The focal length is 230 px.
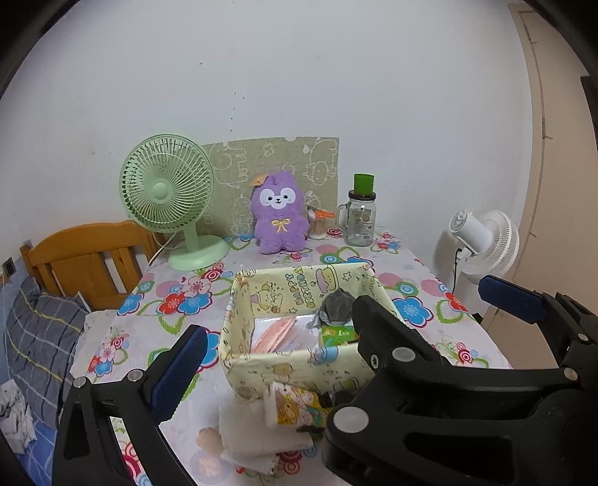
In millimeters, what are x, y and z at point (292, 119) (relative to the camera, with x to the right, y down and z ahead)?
(-24, -389, 545)

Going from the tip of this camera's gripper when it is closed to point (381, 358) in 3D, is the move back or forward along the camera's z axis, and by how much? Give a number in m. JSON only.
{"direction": "back", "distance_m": 0.062}

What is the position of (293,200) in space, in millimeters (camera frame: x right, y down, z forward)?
(-20, -154, 570)

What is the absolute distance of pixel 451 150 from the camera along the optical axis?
626mm

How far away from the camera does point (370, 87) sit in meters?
0.511

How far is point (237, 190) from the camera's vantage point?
623mm

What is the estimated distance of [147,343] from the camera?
1.010ft

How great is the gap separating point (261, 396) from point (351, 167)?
626mm

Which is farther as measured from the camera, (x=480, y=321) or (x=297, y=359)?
(x=480, y=321)

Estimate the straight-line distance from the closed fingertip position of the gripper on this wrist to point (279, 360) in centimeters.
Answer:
8.8

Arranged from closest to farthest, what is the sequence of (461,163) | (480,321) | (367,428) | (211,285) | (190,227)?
1. (367,428)
2. (211,285)
3. (190,227)
4. (461,163)
5. (480,321)

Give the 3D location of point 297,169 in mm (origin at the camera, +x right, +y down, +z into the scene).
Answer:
(-10, -261, 620)

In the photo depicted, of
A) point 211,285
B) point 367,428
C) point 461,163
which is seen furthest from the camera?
point 461,163

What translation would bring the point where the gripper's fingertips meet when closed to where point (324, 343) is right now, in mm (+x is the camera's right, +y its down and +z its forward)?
(31, 72, 155)

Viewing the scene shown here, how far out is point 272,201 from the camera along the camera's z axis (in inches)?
21.99

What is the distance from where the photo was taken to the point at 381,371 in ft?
0.199

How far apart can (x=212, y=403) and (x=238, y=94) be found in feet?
2.232

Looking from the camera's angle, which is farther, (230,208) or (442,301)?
(230,208)

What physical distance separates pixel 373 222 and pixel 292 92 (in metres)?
0.420

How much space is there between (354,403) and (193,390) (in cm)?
28.9

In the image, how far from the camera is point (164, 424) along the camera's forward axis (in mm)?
195

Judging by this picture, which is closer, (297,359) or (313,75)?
(297,359)

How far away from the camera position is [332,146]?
0.597 meters

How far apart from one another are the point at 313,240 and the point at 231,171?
0.305 meters

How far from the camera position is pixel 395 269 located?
1.636ft

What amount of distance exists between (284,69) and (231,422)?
2.436 ft

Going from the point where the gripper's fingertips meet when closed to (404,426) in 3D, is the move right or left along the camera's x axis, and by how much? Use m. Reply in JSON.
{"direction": "right", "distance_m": 0.025}
